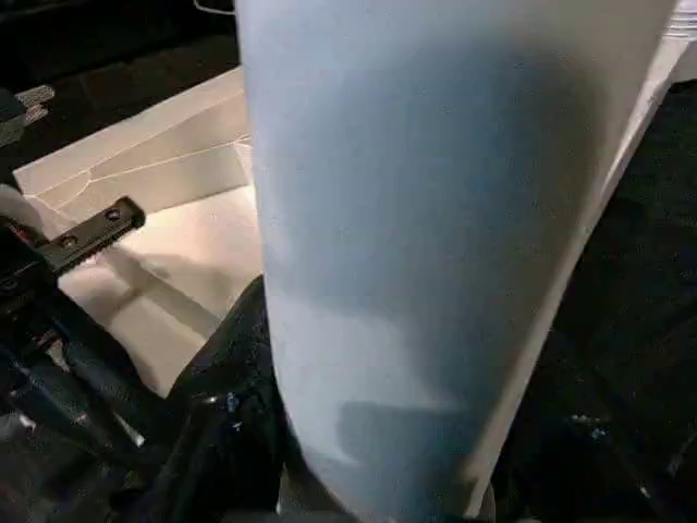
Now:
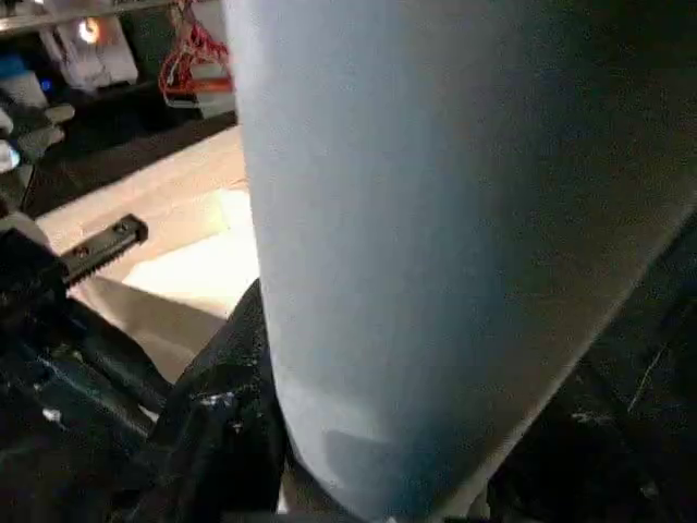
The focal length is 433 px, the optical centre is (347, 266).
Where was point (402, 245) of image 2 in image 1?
out of view
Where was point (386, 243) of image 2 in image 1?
out of view
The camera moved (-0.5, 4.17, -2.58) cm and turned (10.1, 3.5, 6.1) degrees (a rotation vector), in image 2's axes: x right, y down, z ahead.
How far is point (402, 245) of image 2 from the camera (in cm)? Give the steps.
Same point in image 1: out of view, so can't triangulate
Depth by eye ≈ 4.7 cm
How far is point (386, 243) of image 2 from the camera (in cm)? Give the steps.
Same point in image 1: out of view, so can't triangulate
Depth by eye ≈ 4.8 cm
